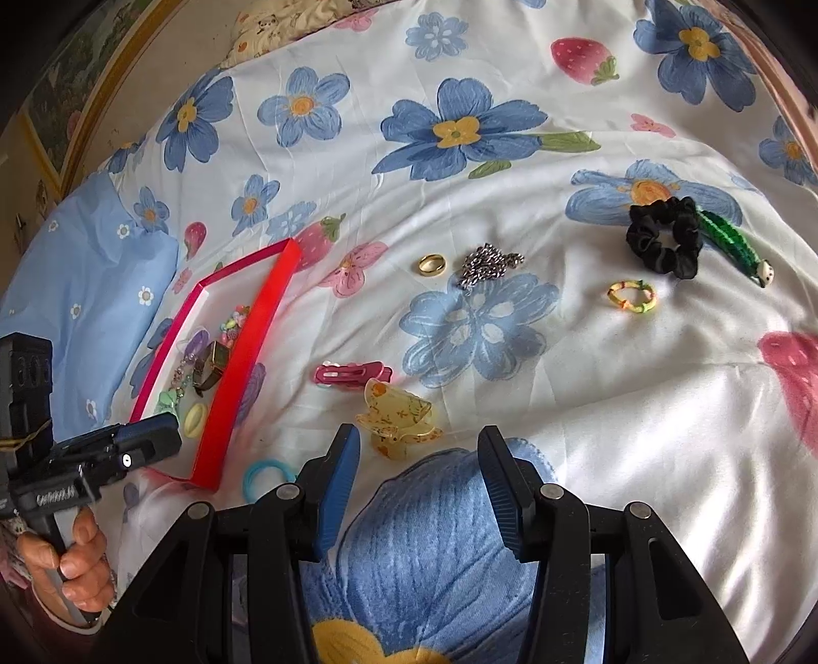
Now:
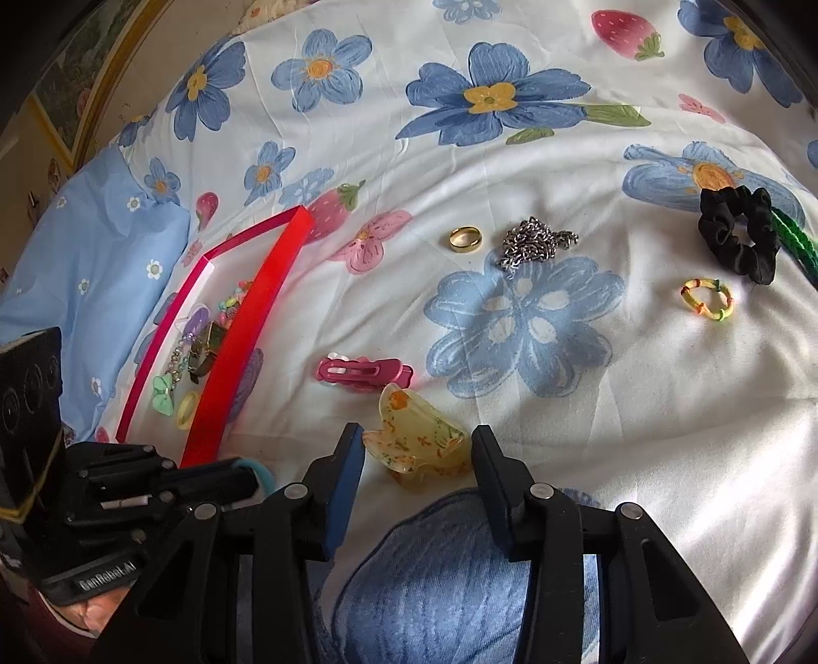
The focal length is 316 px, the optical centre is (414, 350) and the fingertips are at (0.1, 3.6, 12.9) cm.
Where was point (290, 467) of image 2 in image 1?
[293, 455]
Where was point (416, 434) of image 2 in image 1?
[395, 410]
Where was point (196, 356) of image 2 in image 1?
[199, 373]
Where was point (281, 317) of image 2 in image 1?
[279, 336]
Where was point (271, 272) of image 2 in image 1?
[267, 297]
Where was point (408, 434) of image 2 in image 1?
[390, 412]
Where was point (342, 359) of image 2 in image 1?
[335, 365]
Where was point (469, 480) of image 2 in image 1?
[440, 445]
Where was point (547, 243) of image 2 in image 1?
[498, 264]
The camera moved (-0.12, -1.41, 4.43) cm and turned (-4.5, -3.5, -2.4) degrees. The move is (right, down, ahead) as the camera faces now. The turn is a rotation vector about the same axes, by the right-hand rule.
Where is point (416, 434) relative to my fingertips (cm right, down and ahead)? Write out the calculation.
Match in image 1: (395, 410)
Lens distortion: small
Without the rotation = (395, 410) rotated by (4.5, 3.5, 2.4) degrees = (412, 384)
Disparity in y = 384 − 434 = -50 px
Pixels from centre = 384 − 350 = 34 px
Depth = (focal length × move down − pixels from centre × move ahead) ÷ disparity = (316 × (-1.41) − 34 × 4.43) ÷ (-50) = (-445.56 − 150.62) ÷ (-50) = -596.18 ÷ (-50) = 11.9 cm
Right of the camera = (x − centre x) × depth ÷ focal length = (416 − 414) × 11.9 ÷ 316 = 0.1 cm
Down from the camera = (y − centre y) × depth ÷ focal length = (434 − 350) × 11.9 ÷ 316 = 3.2 cm
From the fingertips = (right, down, depth) − fingertips = (0.1, 3.2, 11.9) − (0.1, 3.6, 12.9) = (0.0, -0.4, -1.0) cm
Is that point where the fingertips would close? yes
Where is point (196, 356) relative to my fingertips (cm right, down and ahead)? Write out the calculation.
Match in image 1: (199, 373)
Lens distortion: large, but it has little effect on this depth
Without the rotation = (199, 373) rotated by (4.5, 3.5, 2.4) degrees = (226, 339)
Disparity in x = 226 − 196 = 30 px
Pixels from centre = 226 − 414 = -188 px
Depth = (focal length × move right − pixels from centre × move ahead) ÷ disparity = (316 × (-0.12) − (-188) × 4.43) ÷ 30 = (-37.92 − (-832.84)) ÷ 30 = 794.92 ÷ 30 = 26.5 cm
Right of the camera ≈ -22.2 cm
Down from the camera ≈ 0.6 cm
From the fingertips = (right, down, depth) − fingertips = (-22.2, 0.6, 26.5) − (0.1, 3.6, 12.9) = (-22.3, -3.0, 13.6) cm
Is that point where the fingertips would close? no
